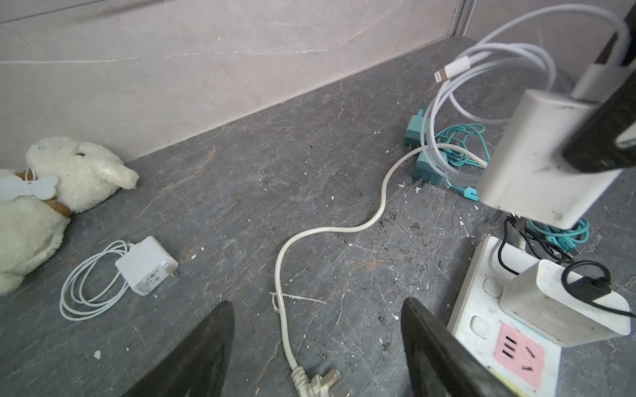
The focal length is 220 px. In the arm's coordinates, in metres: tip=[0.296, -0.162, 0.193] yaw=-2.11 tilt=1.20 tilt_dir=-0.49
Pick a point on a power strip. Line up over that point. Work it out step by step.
Power strip: pixel (515, 352)
Spot straight below the gripper: (335, 365)
Error right in the picture ≈ 0.162 m
Error up in the picture ≈ 0.004 m
Picture right, in the arm's axes = (cos(yaw), sin(yaw)) = (cos(-2.11), sin(-2.11)) = (-0.513, -0.858)
Picture up, in the arm's axes = (-sin(yaw), cos(yaw)) = (0.858, -0.513)
Move = error right × picture right + error up × picture up = 0.162 × (-0.513, -0.858) + 0.004 × (0.858, -0.513) = (-0.080, -0.141) m
Target = tip + move = (0.296, -0.162) + (-0.080, -0.141) = (0.216, -0.303) m
Distance to move = √((-0.080)² + (-0.141)²) = 0.162 m
Lined up already (within 0.02 m)? 0.162 ≥ 0.02, so no
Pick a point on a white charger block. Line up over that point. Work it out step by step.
White charger block: pixel (146, 263)
Spot straight below the gripper: (335, 365)
Error right in the picture ≈ -0.232 m
Error up in the picture ≈ 0.097 m
Picture right, in the arm's axes = (cos(yaw), sin(yaw)) = (cos(-2.11), sin(-2.11)) = (-0.513, -0.858)
Picture up, in the arm's axes = (-sin(yaw), cos(yaw)) = (0.858, -0.513)
Move = error right × picture right + error up × picture up = -0.232 × (-0.513, -0.858) + 0.097 × (0.858, -0.513) = (0.202, 0.149) m
Target = tip + move = (0.296, -0.162) + (0.202, 0.149) = (0.498, -0.013) m
Distance to move = √(0.202² + 0.149²) = 0.251 m
Lined up already (within 0.02 m)? 0.251 ≥ 0.02, so no
